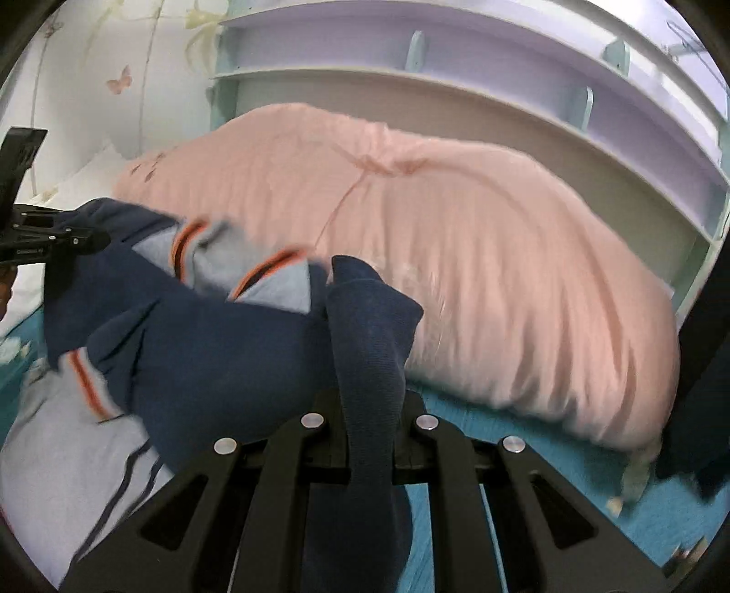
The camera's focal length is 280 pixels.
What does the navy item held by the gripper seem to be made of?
Soft fabric
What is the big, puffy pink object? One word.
Pillow
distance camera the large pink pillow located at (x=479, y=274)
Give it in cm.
24.3
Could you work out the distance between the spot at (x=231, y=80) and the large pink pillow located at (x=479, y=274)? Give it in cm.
117.5
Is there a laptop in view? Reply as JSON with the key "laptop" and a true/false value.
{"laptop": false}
